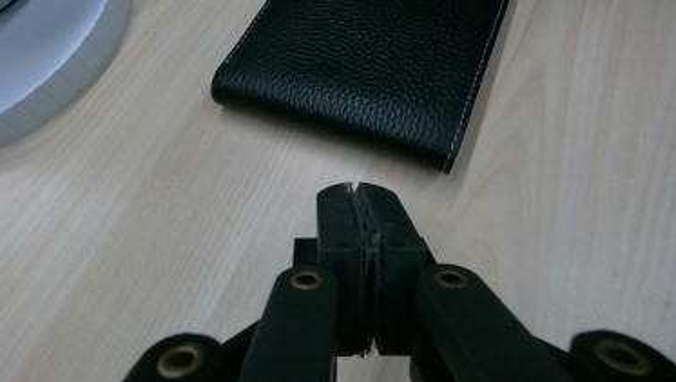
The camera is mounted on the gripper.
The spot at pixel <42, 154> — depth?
6.5 in
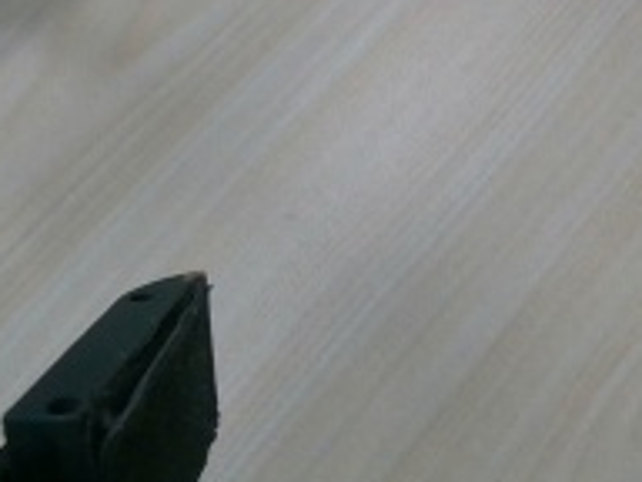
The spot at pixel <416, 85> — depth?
8.0 in
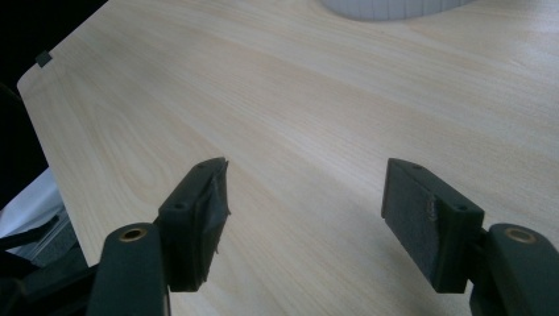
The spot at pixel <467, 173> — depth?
5.0 in
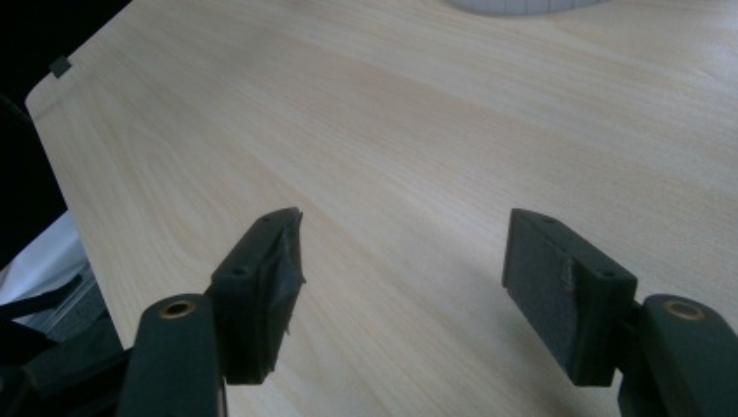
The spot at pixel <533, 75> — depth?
6.5 in
